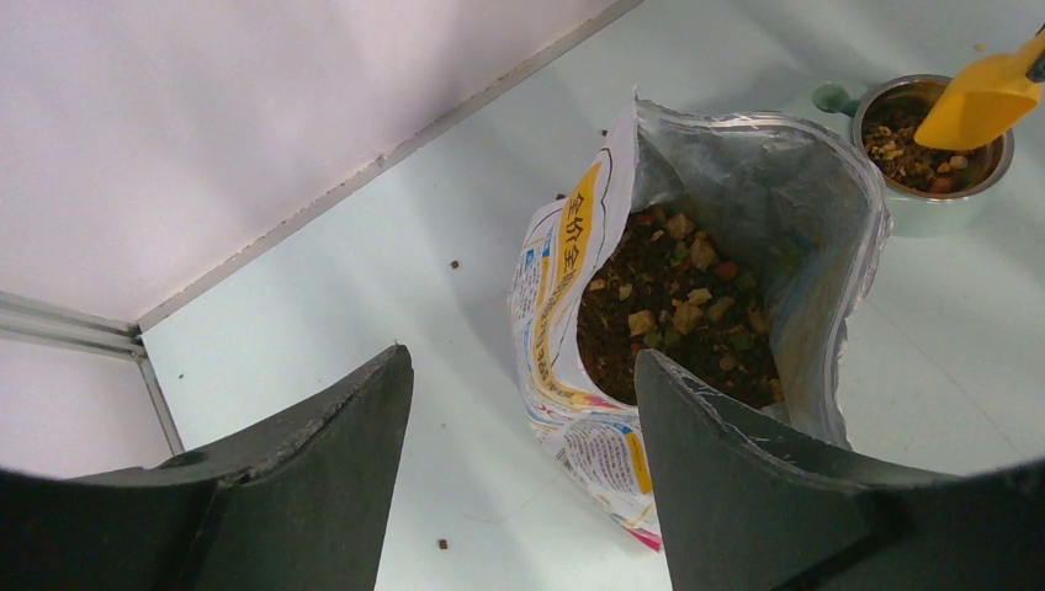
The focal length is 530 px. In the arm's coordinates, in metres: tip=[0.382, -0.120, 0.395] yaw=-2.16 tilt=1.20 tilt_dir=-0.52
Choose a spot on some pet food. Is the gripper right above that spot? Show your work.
Pet food: pixel (675, 315)
Spot straight below the gripper: (570, 414)
Offset right in the picture: about 0.077 m
Offset up in the picture: about 0.085 m
Picture right, in the arm's axes = (cos(yaw), sin(yaw)) = (cos(-2.16), sin(-2.16)) = (-0.556, -0.831)
Picture up, in the arm's axes = (-sin(yaw), cos(yaw)) = (0.831, -0.556)
Move = offset right * picture right + offset up * picture up = 0.077 * (-0.556, -0.831) + 0.085 * (0.831, -0.556) = (0.028, -0.111) m
Target = tip + move = (0.382, -0.120) + (0.028, -0.111) = (0.410, -0.231) m
Distance to move = sqrt(0.028^2 + (-0.111)^2) = 0.114 m
Lined up (within 0.02 m)? 0.114 >= 0.02, so no
